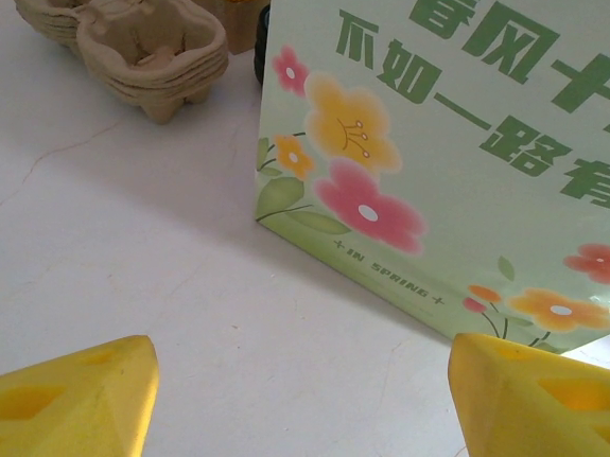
<question>Operator question: how far should I jog the arm left/right and up/down to center on the brown cup carrier @ (152,46)?
[a] right: 5.3 in, down: 1.4 in
[b] right: 5.3 in, up: 1.4 in
[c] left: 5.3 in, down: 1.4 in
[d] left: 5.3 in, up: 1.4 in</question>
<answer>[d]</answer>
<question>Can you tell me how I should move the hand, sideways, vertically and forward or back, to get to the bag @ (447,155)?
[a] right: 2.3 in, up: 0.6 in, forward: 3.6 in
[b] left: 2.3 in, up: 0.6 in, forward: 3.6 in</question>
<answer>[a]</answer>
<question>The brown cup carrier @ (152,46) — how far ahead of the fingertips along the approach axis?
[a] 13.1 in
[b] 6.6 in
[c] 3.3 in
[d] 1.7 in</question>
<answer>[a]</answer>
